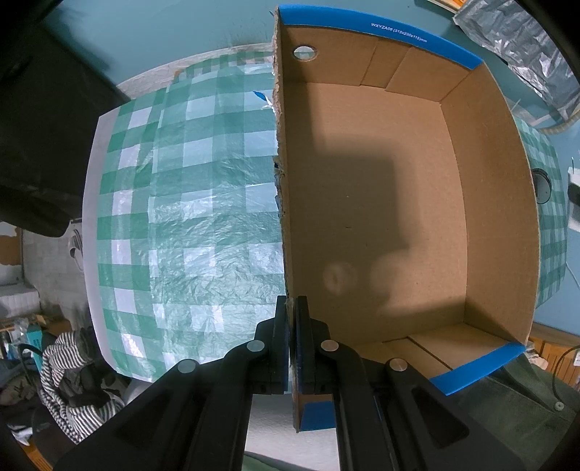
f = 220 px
What's the depth of pixel column 272, row 195 in this frame? (Unit: cm) Reply in plain English. Answer: It's about 21.4 centimetres away.
distance from camera to pixel column 119, row 299? (Unit: cm) Reply in plain English. Answer: Depth: 21.3 centimetres.
Along the viewing direction, how far away is pixel column 347, row 126? (Unit: cm) Reply in plain English. Answer: The camera is 20.8 centimetres from pixel column 347, row 126.
nearer the camera? pixel column 146, row 181 or pixel column 255, row 342
Reply in plain English. Answer: Pixel column 255, row 342.
What is the distance between the camera and pixel column 368, row 98? (Unit: cm) Reply in plain English. Answer: The depth is 20.7 centimetres.
